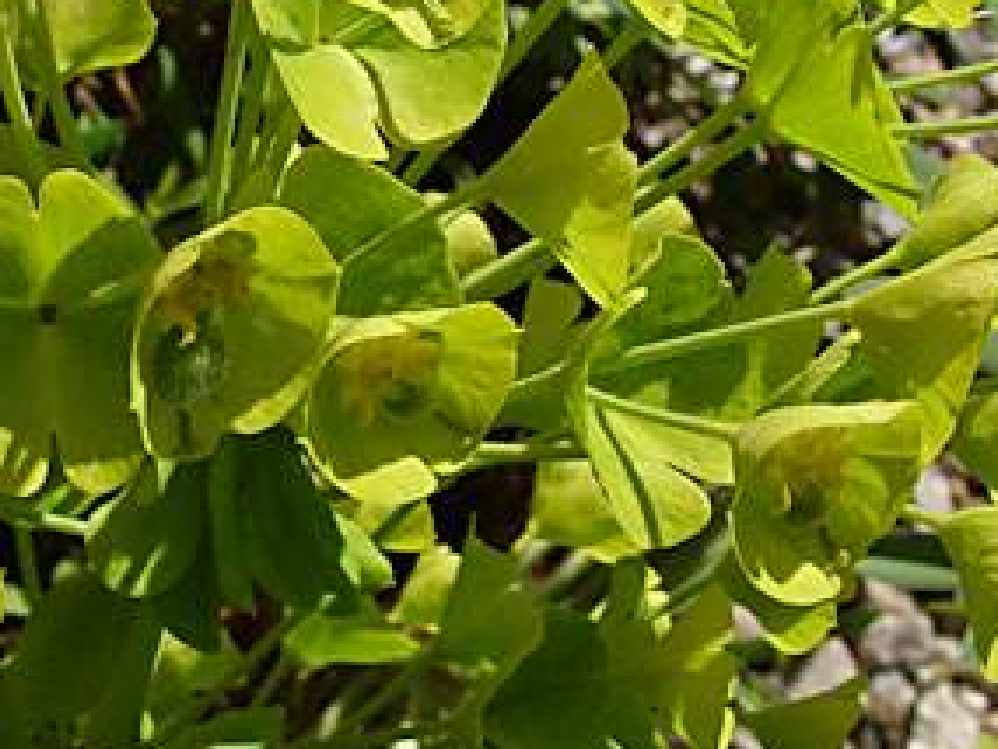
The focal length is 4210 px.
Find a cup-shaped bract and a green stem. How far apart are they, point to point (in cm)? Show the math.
Cup-shaped bract: pixel (36, 330), depth ≈ 38.8 cm
Green stem: pixel (225, 106), depth ≈ 40.3 cm
Offset in the image plane ≈ 2.7 cm
Depth offset = 40.3 - 38.8 = 1.5 cm
Total distance = √(offset in the image plane² + depth offset²) = √(2.7² + 1.5²) = 3.1 cm
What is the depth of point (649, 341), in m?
0.413
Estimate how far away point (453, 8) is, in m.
0.378
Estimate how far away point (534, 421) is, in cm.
41.2
